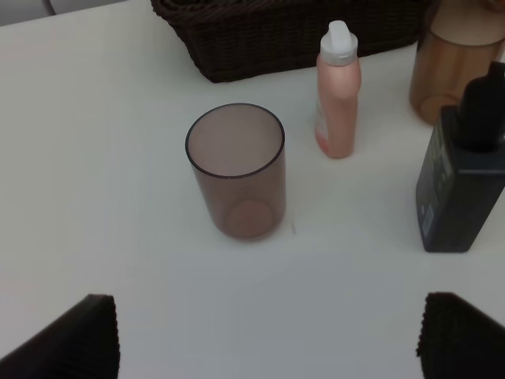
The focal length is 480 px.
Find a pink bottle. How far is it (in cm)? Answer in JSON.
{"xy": [337, 95], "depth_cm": 38.5}
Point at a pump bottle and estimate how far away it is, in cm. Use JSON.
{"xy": [462, 185], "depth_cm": 31.0}
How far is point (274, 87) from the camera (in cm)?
51.7
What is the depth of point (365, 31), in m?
0.499
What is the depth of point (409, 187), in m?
0.435
